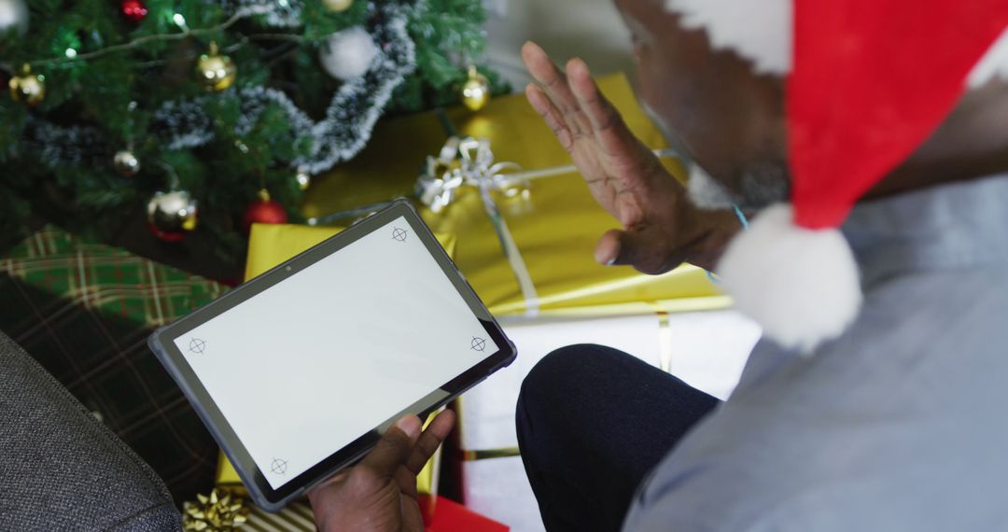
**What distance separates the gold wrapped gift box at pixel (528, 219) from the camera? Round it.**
120 cm

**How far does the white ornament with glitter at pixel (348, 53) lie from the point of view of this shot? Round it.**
118 cm

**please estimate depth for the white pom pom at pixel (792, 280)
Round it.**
58 cm

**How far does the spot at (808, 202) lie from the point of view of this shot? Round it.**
57 cm

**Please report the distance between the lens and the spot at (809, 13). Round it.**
55 cm

